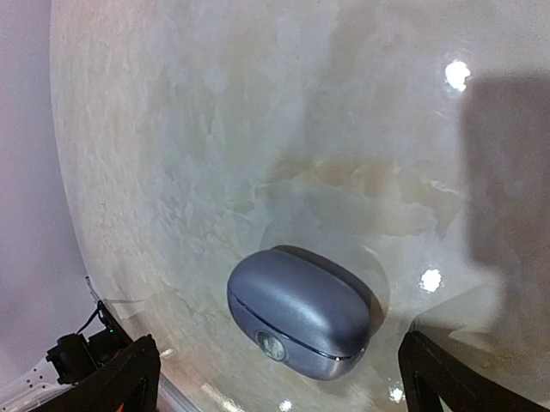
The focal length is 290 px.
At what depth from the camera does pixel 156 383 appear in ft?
0.29

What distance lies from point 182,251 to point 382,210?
0.14 m

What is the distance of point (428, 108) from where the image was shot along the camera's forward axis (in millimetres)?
73

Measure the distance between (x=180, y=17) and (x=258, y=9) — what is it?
0.192ft

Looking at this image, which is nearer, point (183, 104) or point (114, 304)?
point (183, 104)

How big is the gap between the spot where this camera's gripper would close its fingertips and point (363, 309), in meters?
0.03

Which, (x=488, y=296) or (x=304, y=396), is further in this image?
(x=304, y=396)

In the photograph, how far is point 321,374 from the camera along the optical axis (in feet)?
0.32

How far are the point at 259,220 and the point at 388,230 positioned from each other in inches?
2.34

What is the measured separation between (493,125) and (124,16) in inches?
9.37

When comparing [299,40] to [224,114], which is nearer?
[299,40]

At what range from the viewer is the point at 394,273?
9.5cm

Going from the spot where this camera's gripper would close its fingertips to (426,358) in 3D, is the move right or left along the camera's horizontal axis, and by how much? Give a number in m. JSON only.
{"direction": "right", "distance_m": 0.045}

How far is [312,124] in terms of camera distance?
0.10m

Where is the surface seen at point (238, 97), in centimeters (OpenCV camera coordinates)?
(-1.6, -4.6, 11.9)

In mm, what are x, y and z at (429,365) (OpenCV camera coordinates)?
(47, 49, 72)

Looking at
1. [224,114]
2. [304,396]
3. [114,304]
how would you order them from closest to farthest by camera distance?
1. [224,114]
2. [304,396]
3. [114,304]

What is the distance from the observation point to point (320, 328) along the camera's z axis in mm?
92

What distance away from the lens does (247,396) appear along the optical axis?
0.661ft

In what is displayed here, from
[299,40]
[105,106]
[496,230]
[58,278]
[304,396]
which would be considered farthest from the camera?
[58,278]

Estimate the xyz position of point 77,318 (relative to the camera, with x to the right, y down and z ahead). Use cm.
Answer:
(-51.4, 29.3, 60.0)

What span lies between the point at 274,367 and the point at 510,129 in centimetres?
17.0

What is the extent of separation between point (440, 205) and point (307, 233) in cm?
5.3

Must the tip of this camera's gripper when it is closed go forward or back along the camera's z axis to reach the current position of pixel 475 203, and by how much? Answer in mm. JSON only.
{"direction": "back", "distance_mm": 22}

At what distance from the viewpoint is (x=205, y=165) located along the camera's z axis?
0.480 ft

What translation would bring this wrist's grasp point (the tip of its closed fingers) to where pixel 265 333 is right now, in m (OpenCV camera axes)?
(-0.006, -0.002, 0.015)

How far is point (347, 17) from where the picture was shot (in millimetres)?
79
